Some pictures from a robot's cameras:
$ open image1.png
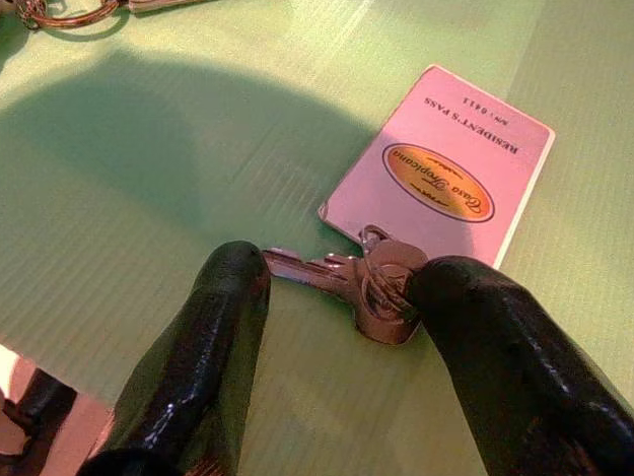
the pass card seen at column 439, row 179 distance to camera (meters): 0.126
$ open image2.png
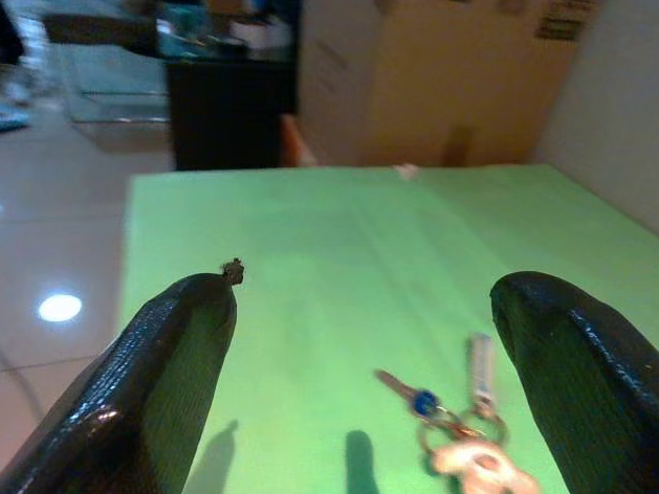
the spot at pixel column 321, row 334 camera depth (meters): 0.331
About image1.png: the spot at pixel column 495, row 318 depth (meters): 0.071
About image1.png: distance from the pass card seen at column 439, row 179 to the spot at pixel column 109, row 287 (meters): 0.099
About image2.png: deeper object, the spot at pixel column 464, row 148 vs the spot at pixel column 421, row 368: spot at pixel column 464, row 148
